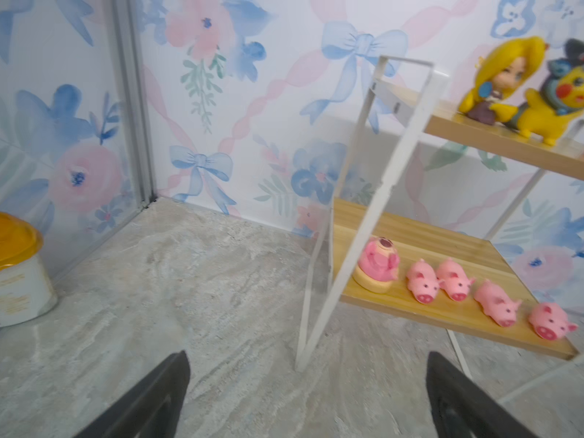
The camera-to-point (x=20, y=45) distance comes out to 32 cm.
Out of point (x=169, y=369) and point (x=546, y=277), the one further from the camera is point (x=546, y=277).
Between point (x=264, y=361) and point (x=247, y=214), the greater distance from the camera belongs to point (x=247, y=214).
